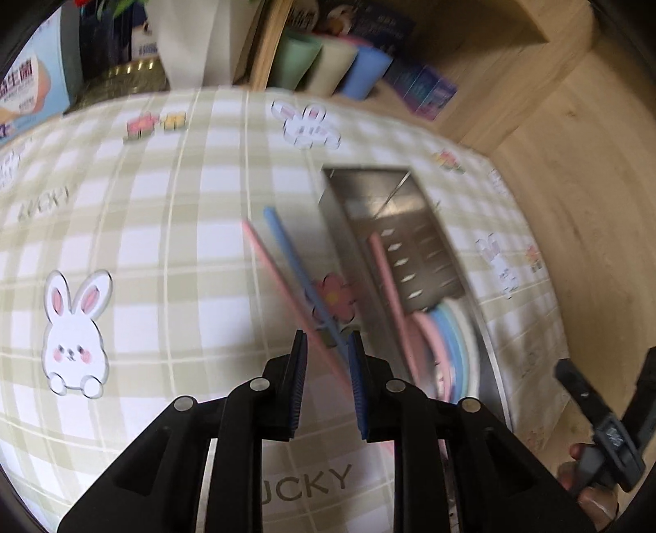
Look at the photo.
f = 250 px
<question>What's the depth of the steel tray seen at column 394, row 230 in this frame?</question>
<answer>It's roughly 23.8 cm from the lens.</answer>
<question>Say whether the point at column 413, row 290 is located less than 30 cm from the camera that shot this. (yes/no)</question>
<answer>Yes</answer>
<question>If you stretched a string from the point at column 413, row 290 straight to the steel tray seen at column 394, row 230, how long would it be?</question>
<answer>Close to 6.2 cm.</answer>
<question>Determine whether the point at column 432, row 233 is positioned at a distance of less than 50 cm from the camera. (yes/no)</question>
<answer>Yes</answer>
